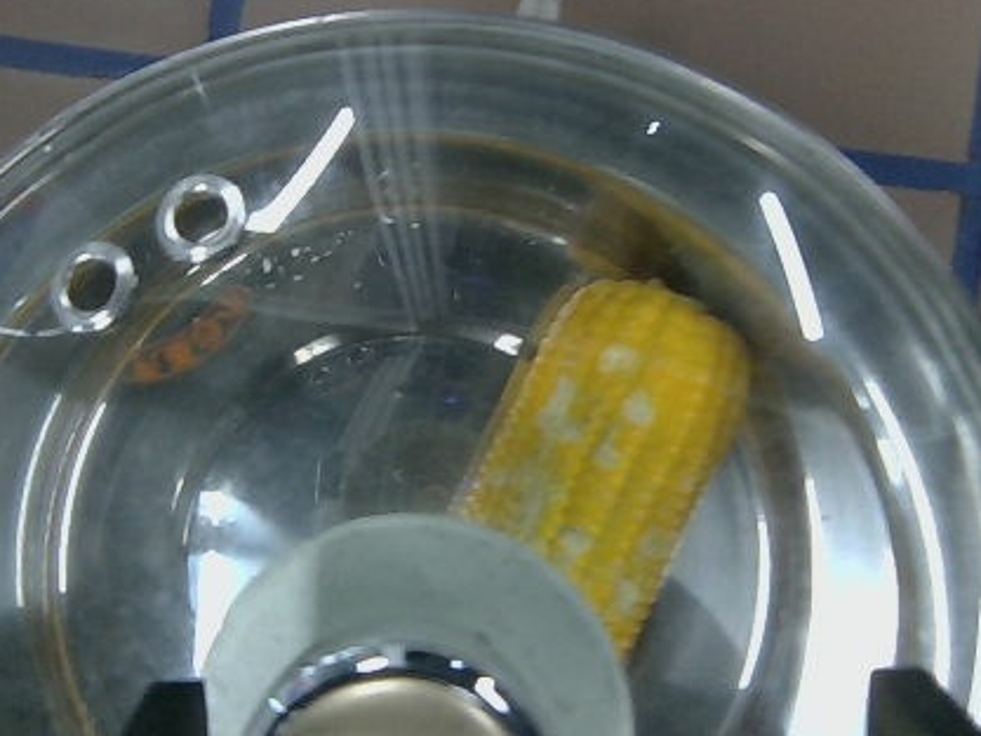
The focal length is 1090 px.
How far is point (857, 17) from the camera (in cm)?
34.0
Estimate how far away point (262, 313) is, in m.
0.287
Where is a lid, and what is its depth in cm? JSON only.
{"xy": [234, 316], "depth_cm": 28.1}
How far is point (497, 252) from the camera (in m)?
0.282
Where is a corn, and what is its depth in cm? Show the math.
Pixel: (615, 426)
Edges: (503, 402), (698, 497)
Apparent size = √((698 - 503)² + (497 - 402)²) = 217 px
Actual size ≈ 5.1 cm
Distance = focal length · actual size / apparent size = 1090 · 5.1 / 217 = 25.6 cm
